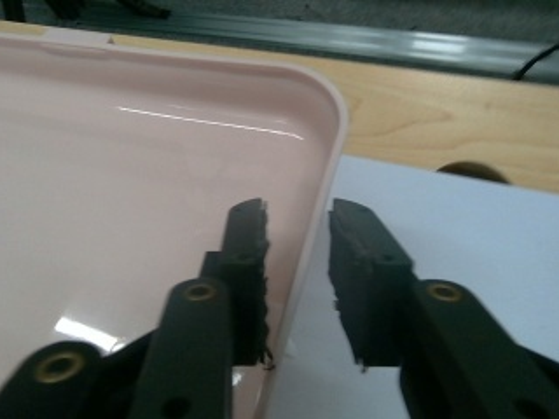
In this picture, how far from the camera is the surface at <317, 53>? 1052 mm
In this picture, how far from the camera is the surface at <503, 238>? 188 mm
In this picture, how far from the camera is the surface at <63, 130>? 182 mm
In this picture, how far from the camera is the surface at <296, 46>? 1070 mm
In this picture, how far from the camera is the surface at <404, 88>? 251 mm
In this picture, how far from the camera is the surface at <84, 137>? 179 mm
